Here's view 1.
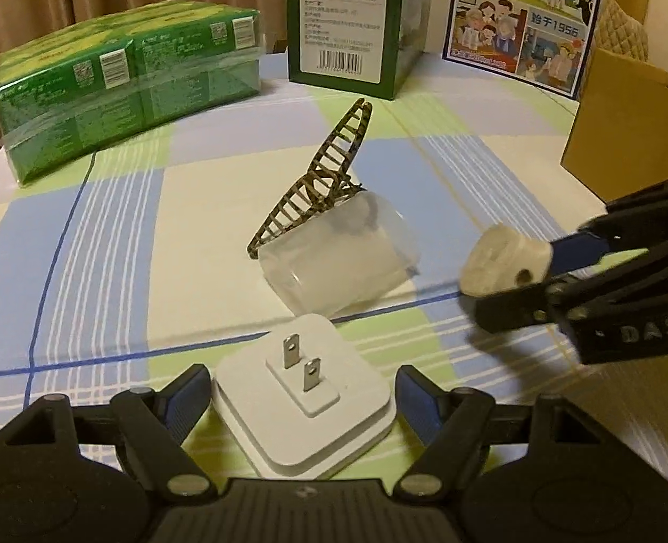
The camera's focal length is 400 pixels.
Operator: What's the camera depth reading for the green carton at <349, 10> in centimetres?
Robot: Roughly 34.4 centimetres from the viewpoint.
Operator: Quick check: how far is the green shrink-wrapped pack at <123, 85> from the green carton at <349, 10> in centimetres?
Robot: ~23.3 centimetres
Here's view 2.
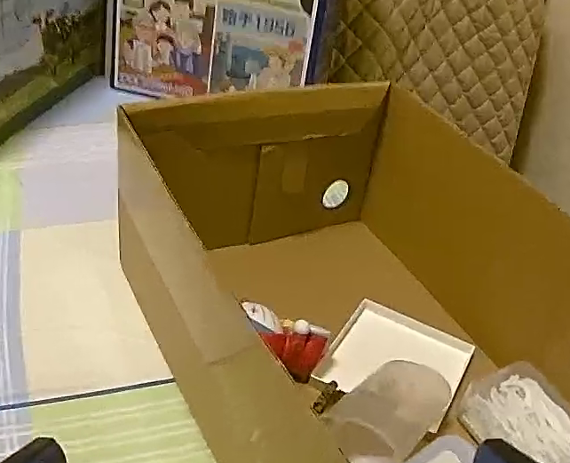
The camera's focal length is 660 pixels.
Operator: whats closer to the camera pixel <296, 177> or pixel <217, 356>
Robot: It's pixel <217, 356>.
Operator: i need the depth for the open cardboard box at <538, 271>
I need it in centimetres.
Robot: I'd say 39.4 centimetres.
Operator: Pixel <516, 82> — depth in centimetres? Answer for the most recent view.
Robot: Looks like 88.6 centimetres.
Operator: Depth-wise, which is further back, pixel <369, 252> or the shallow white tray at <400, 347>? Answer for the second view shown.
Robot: I think pixel <369, 252>.
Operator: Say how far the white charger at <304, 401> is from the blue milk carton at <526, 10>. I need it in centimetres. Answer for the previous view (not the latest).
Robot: Roughly 60.3 centimetres in a straight line.
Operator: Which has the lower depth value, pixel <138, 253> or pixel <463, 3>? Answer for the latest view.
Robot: Pixel <138, 253> is nearer.
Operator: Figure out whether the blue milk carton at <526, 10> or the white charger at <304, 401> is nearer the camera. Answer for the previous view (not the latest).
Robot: The white charger is closer.
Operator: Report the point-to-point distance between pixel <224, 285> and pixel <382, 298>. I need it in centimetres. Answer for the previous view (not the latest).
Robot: 8.7 centimetres
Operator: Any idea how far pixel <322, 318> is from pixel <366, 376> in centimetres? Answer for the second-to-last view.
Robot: Somewhere around 3.3 centimetres.
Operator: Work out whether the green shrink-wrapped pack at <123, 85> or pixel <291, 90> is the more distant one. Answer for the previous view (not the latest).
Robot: Pixel <291, 90> is further away.
